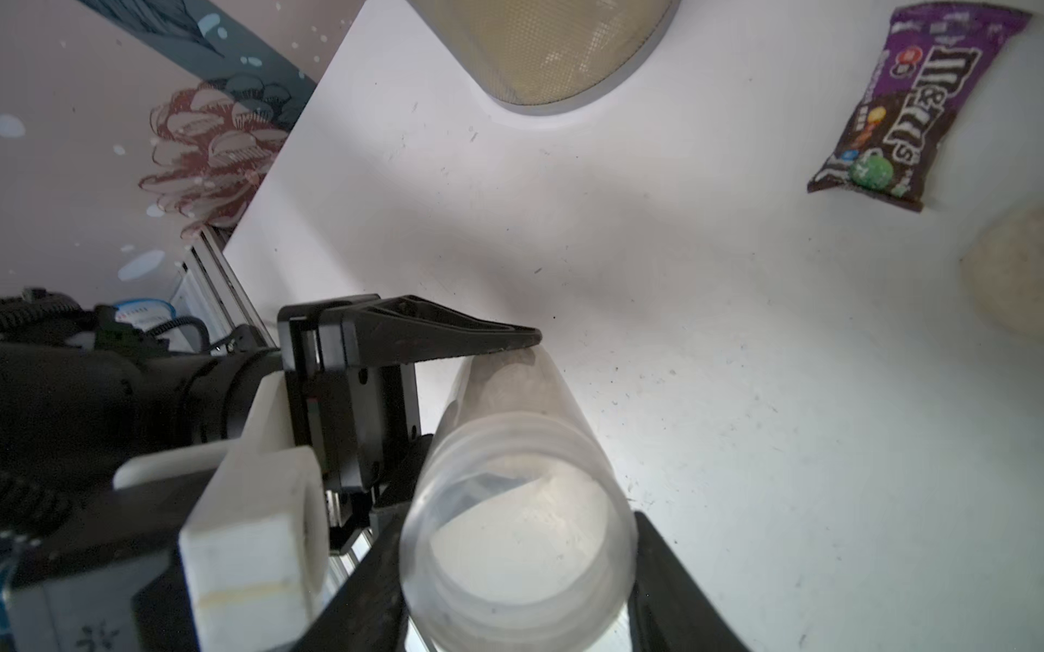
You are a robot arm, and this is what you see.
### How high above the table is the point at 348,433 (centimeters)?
About 19.2 cm.

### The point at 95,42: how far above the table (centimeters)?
About 16.8 cm.

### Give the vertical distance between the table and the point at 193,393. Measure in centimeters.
About 21.2 cm.

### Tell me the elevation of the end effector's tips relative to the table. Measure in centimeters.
About 21.0 cm.

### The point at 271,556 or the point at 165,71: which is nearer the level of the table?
The point at 165,71.

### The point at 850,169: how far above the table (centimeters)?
About 2.0 cm.

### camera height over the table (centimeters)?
About 30.2 cm.

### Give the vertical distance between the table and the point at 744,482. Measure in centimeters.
About 0.0 cm.

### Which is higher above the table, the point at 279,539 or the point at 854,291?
The point at 279,539.

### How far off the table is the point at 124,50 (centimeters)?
About 14.8 cm.

